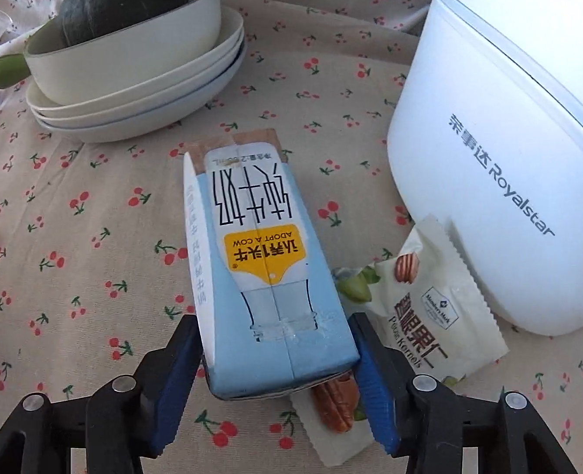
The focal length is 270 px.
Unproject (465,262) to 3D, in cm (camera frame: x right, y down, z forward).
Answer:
(9.8, 1.5, 15.4)

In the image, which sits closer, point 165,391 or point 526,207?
point 165,391

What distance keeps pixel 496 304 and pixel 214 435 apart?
0.165 m

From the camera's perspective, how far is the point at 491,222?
13.0 centimetres

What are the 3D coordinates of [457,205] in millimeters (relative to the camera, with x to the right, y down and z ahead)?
(87, -16, 145)

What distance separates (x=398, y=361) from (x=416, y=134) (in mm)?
133

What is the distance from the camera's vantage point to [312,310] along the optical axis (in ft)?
0.330

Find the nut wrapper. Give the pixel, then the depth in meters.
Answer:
[427, 314], 0.131 meters

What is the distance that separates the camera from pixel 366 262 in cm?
17.0

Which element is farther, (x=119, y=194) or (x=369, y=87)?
(x=369, y=87)

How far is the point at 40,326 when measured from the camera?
126 mm

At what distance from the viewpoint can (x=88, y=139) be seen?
17.7 centimetres

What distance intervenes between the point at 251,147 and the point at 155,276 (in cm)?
8.4

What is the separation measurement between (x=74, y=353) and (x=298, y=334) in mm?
120

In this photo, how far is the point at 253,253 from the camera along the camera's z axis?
0.106 meters

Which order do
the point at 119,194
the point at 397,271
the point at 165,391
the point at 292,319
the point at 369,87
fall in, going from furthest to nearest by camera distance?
the point at 369,87 → the point at 119,194 → the point at 397,271 → the point at 292,319 → the point at 165,391

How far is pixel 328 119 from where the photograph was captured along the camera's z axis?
0.232m

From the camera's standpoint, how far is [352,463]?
0.371 ft

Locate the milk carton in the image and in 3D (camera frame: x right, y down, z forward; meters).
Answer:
(261, 270), at (-0.010, 0.011, 0.103)
